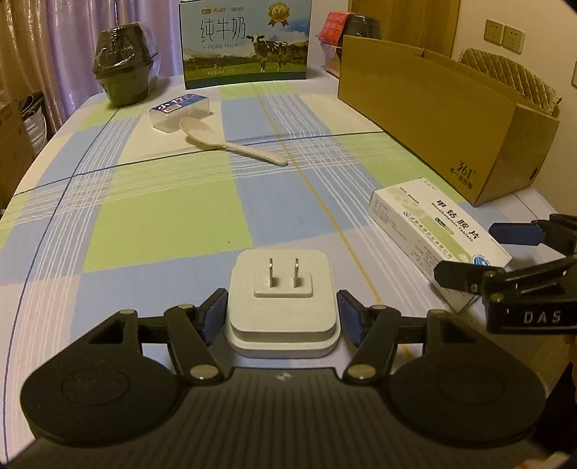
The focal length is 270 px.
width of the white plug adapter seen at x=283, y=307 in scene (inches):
2.2
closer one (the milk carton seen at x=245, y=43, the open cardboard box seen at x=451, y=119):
open cardboard box
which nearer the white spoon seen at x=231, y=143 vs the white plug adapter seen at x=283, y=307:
white plug adapter
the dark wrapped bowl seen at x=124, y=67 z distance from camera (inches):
14.7
